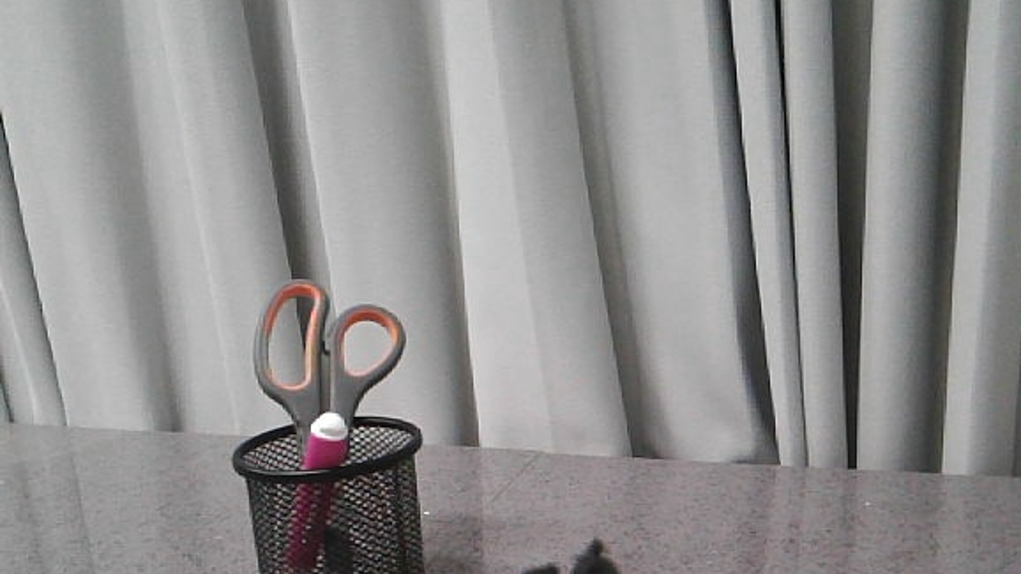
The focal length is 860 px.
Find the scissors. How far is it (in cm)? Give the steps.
Pixel: (340, 389)
Edge pixels: (263, 314), (363, 392)
Apparent span = sqrt((363 - 263)^2 + (392 - 314)^2) = 127 px
True span ≈ 7.0 cm
Depth = focal length * true span / apparent span = 860 * 7.0 / 127 = 47.4 cm
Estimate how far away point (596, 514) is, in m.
0.574
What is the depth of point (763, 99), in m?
0.607
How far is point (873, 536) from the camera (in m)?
0.526
